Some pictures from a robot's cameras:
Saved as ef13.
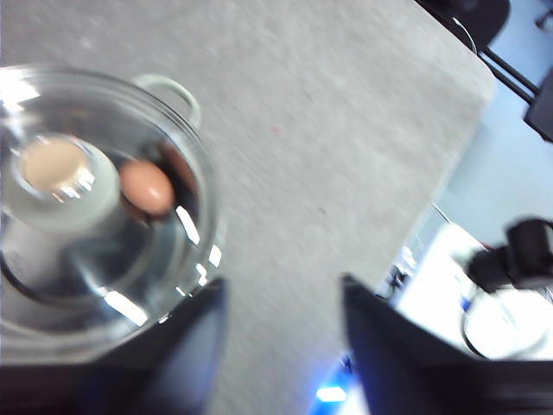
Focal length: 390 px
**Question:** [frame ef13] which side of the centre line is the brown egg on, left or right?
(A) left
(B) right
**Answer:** A

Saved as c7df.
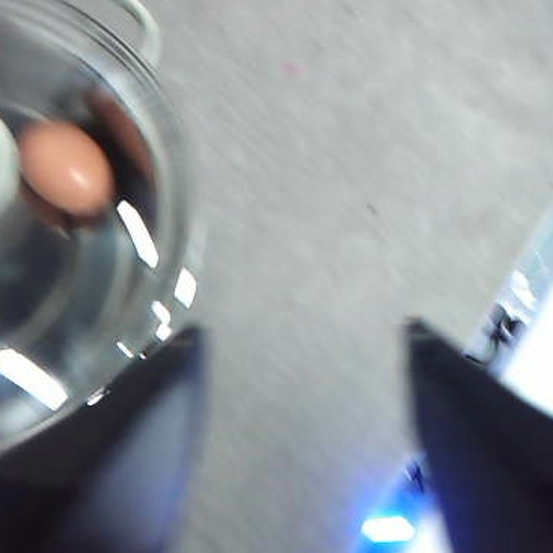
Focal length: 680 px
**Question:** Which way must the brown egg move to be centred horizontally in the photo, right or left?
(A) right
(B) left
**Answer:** A

